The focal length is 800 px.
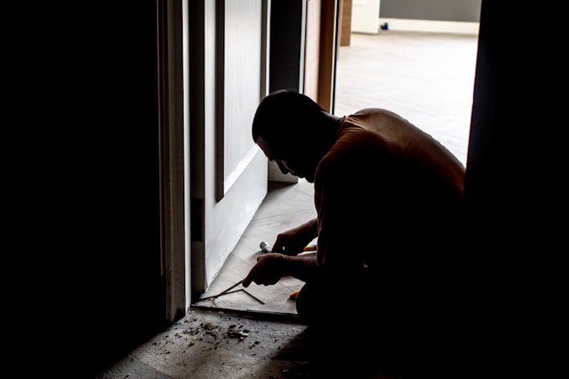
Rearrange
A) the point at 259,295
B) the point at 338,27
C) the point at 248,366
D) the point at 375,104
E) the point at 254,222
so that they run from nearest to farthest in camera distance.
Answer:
the point at 248,366
the point at 259,295
the point at 254,222
the point at 338,27
the point at 375,104

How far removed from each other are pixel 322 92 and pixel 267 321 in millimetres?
1636

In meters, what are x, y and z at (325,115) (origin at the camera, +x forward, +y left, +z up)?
(2.05, -0.11, 0.19)

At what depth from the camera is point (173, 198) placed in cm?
215

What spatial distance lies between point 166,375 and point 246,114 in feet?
3.36

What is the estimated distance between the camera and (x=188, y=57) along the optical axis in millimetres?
2083

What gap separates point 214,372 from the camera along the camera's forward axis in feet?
6.76

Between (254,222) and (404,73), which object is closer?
(254,222)

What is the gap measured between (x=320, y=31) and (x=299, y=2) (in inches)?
21.5

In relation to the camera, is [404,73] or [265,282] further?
[404,73]

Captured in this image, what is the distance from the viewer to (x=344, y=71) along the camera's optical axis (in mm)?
5613

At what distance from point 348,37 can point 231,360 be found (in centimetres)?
479

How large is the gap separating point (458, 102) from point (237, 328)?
2.99 m

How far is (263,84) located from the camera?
2952 millimetres

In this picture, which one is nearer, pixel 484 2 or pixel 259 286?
pixel 484 2

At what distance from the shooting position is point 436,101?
4875mm

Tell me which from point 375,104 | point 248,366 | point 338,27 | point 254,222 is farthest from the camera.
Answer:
point 375,104

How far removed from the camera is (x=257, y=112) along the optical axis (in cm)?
202

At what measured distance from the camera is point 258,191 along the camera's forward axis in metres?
3.12

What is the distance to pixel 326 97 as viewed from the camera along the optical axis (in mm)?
3705

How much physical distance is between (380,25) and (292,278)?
510cm

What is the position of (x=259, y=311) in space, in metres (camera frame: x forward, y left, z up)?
(2.37, 0.08, -0.36)

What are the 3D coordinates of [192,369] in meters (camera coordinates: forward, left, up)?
(2.07, 0.24, -0.47)
